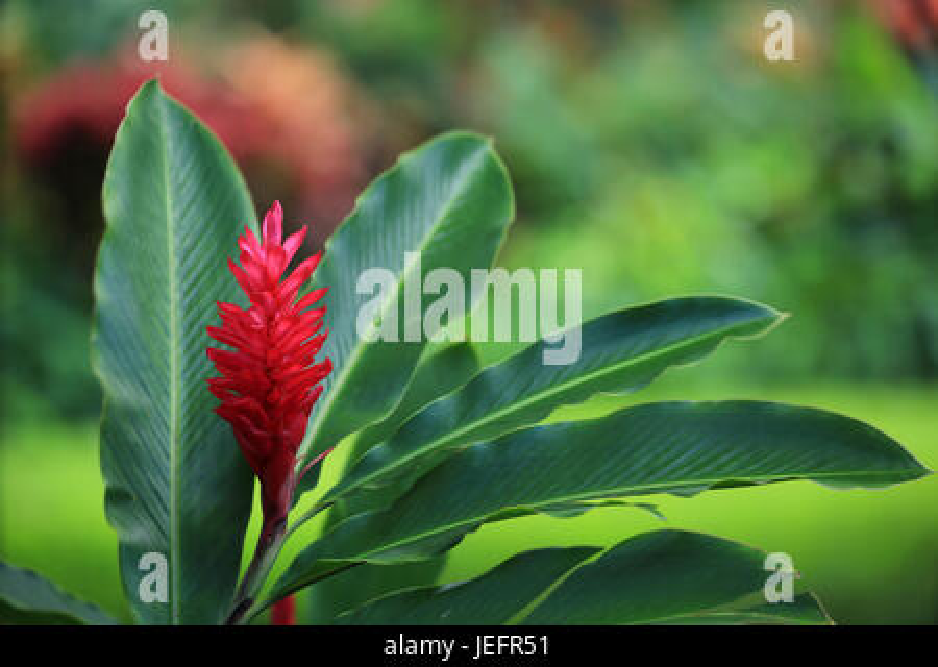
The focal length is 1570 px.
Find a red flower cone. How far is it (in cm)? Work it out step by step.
Location: (269, 361)
Edges: (269, 536), (274, 203)
Size in the image = √((274 - 269)² + (536 - 203)²) = 333 px
True size ≈ 16.8 cm
Depth = focal length × true size / size in the image = 1570 × 16.8 / 333 = 79.2 cm
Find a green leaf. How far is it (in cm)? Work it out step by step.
Location: (607, 470)
Edges: (282, 576), (889, 438)
Size in the image = √((889 - 282)² + (576 - 438)²) = 622 px
True size ≈ 31.8 cm
Depth = focal length × true size / size in the image = 1570 × 31.8 / 622 = 80.3 cm
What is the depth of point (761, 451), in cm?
79.3
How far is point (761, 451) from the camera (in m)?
0.793
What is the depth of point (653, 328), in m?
0.824
